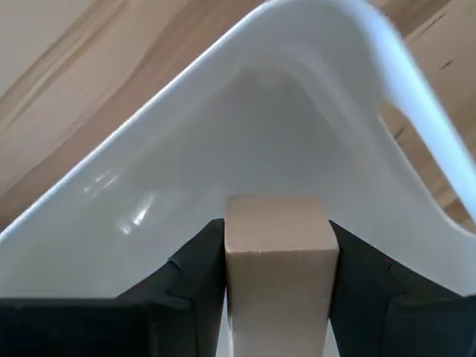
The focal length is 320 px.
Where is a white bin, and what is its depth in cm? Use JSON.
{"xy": [263, 125], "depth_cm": 15.7}
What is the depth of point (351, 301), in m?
0.077
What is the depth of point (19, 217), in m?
0.161
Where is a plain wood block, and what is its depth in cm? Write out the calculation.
Position in the image: (280, 239)
Opposite edges: (227, 276), (333, 276)
Span in pixels = 333 - 227 = 106 px
Actual span ≈ 2.8 cm
Depth = focal length × actual span / span in pixels = 320 × 2.8 / 106 = 8.5 cm
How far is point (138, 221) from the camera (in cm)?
16.7
